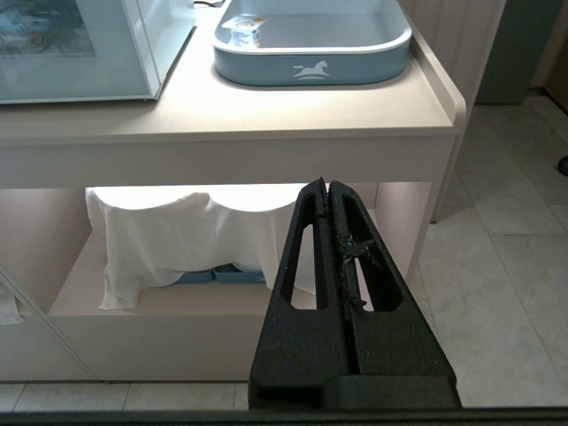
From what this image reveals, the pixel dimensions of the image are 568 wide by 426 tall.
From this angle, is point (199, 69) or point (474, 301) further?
point (474, 301)

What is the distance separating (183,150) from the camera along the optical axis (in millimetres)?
550

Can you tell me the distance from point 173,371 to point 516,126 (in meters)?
1.99

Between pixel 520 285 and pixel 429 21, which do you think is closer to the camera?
pixel 429 21

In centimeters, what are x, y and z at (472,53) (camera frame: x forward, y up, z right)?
(109.8, 46.3, 54.8)

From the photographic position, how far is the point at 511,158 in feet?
5.91

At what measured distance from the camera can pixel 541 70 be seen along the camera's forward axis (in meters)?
2.22

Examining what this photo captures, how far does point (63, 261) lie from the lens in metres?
0.96

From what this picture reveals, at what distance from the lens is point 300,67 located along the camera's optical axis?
59.1 cm

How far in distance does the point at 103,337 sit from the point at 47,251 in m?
0.25

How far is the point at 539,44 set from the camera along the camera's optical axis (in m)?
2.02

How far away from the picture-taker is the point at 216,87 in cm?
62.0

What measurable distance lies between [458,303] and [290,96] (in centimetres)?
105.2

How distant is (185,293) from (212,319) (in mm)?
92

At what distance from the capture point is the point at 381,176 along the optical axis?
1.898ft

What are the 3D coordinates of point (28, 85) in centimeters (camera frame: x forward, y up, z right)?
(56.5, 18.4, -36.8)

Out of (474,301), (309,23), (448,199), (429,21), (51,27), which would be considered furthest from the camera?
(448,199)

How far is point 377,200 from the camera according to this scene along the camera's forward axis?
1.06 metres

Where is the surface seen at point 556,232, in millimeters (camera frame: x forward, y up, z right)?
(1497, -80, 1091)

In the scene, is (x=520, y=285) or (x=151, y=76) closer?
(x=151, y=76)

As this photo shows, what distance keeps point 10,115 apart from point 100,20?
21.2cm

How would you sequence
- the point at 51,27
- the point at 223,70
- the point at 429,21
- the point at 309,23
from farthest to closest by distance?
1. the point at 429,21
2. the point at 309,23
3. the point at 223,70
4. the point at 51,27

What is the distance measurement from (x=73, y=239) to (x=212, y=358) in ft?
1.54
